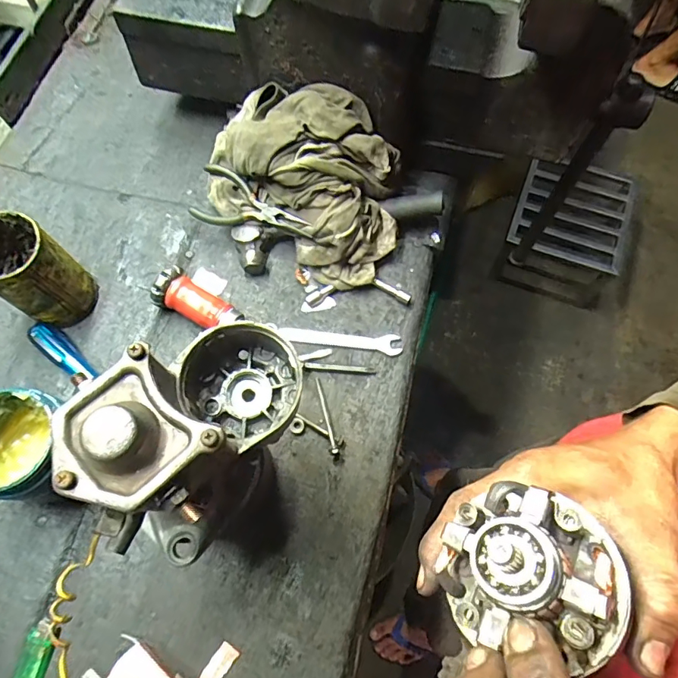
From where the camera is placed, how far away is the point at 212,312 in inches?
20.03

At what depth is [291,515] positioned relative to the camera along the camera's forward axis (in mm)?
476

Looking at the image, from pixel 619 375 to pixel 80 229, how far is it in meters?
1.443

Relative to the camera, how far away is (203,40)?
1.666ft

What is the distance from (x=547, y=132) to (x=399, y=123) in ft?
0.532

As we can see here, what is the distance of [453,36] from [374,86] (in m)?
0.091

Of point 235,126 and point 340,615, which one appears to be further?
point 235,126

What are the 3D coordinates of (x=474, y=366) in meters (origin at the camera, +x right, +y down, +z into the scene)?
(0.420, 0.086, 1.457)

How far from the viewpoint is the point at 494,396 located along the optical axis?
1405mm

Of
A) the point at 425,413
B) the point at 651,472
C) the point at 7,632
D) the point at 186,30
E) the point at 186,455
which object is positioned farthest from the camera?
the point at 425,413

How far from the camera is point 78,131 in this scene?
0.642m

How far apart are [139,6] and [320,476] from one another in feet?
1.739

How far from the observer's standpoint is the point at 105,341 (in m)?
0.528

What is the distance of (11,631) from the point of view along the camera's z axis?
42.8cm

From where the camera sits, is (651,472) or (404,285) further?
(404,285)

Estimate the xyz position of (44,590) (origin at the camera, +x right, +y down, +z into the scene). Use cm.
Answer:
(-27.8, 23.7, 44.2)

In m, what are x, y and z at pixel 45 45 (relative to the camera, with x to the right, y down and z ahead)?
(-0.411, -0.410, 0.656)

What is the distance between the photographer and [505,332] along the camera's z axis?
4.967 ft

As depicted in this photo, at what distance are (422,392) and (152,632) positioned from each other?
3.412ft

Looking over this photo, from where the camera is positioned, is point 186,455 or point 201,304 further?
point 201,304

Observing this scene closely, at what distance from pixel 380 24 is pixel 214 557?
0.508 meters

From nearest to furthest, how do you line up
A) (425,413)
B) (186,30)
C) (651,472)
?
(651,472) < (186,30) < (425,413)

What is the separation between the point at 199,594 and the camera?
452 mm
